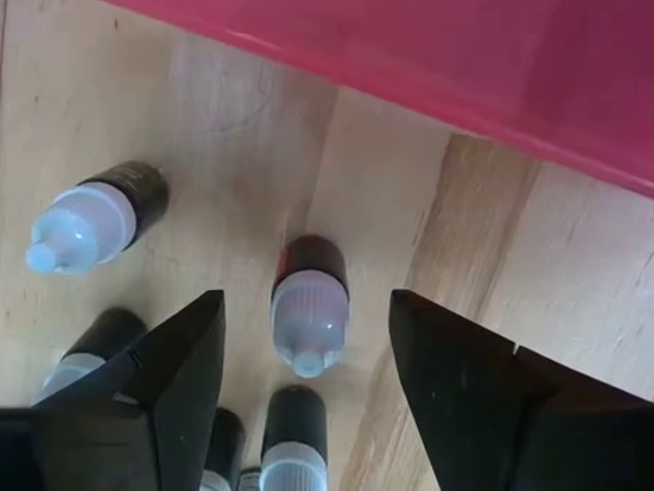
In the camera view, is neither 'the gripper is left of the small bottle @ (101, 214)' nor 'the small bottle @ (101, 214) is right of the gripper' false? no
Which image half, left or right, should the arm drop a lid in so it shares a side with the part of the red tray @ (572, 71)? right
